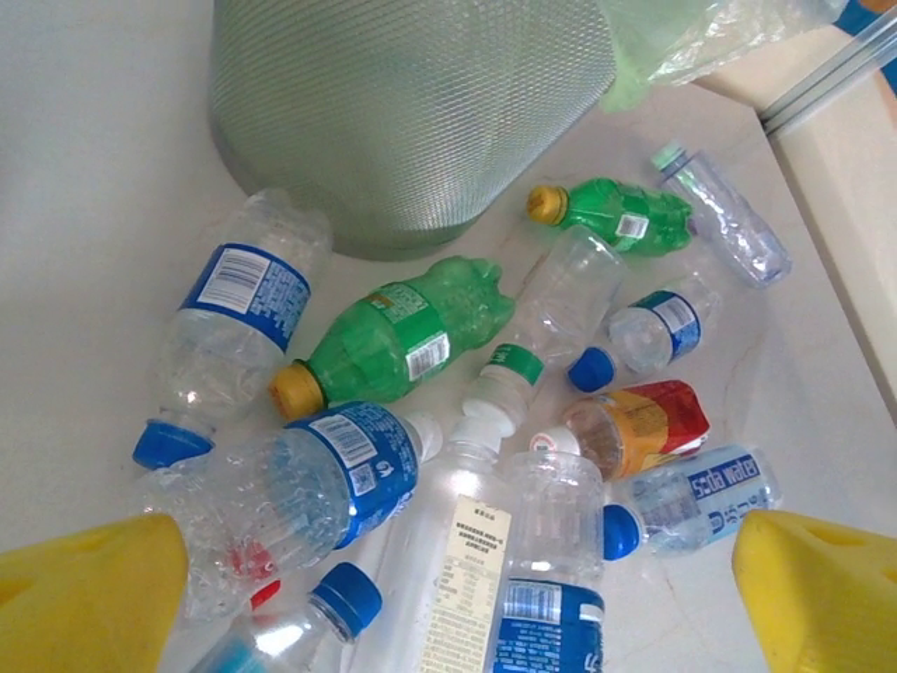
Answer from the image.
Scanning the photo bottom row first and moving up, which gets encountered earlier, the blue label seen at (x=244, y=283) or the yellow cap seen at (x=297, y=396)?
The yellow cap
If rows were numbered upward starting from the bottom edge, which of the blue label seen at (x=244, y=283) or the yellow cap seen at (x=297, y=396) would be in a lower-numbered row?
The yellow cap
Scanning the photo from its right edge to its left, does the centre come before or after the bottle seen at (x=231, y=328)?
Before
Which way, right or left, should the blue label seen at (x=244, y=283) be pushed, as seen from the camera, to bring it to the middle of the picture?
Right
